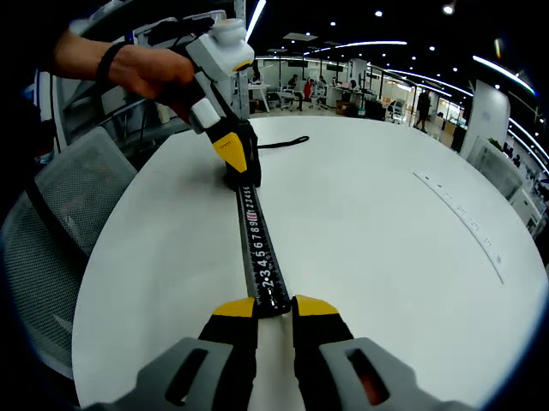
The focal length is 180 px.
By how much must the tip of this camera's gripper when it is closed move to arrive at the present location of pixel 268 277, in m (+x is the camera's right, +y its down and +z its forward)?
(-0.011, -0.014, 0.001)

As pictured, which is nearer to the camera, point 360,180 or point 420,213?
point 420,213

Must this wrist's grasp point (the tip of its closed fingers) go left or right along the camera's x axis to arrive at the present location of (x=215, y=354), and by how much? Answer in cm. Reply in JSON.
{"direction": "left", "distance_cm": 2.8}

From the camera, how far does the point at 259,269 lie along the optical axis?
0.432 feet

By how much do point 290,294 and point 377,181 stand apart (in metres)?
0.229

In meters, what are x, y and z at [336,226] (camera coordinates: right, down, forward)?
(0.065, 0.016, 0.193)

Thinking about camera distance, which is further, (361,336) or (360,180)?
(360,180)

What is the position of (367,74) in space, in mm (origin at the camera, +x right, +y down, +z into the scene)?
(2766, -4240, 3877)

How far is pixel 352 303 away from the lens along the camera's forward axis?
0.420ft

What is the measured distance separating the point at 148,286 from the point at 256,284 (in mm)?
115

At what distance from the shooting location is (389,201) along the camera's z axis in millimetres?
225

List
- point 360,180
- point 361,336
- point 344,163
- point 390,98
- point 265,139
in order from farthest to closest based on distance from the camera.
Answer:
point 390,98 > point 265,139 > point 344,163 > point 360,180 > point 361,336

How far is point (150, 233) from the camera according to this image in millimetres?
186

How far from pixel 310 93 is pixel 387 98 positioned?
7.969 feet

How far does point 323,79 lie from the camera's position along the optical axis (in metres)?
4.634

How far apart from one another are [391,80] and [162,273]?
660.4cm

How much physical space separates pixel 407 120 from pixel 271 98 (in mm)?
4216

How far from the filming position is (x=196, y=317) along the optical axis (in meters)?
0.119

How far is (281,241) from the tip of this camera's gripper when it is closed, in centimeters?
6.3

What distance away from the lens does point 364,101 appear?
379.8 centimetres

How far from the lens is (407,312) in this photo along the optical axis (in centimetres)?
11.3

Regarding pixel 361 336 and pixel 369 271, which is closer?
pixel 361 336

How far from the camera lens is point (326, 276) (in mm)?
149

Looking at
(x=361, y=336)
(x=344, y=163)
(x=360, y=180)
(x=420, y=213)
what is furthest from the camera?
(x=344, y=163)

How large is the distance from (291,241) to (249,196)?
0.075 meters

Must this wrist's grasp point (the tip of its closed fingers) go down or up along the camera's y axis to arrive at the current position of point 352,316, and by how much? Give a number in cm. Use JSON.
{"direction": "down", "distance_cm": 2.2}

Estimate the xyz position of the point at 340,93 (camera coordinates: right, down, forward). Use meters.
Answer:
(1.801, -3.430, 4.211)
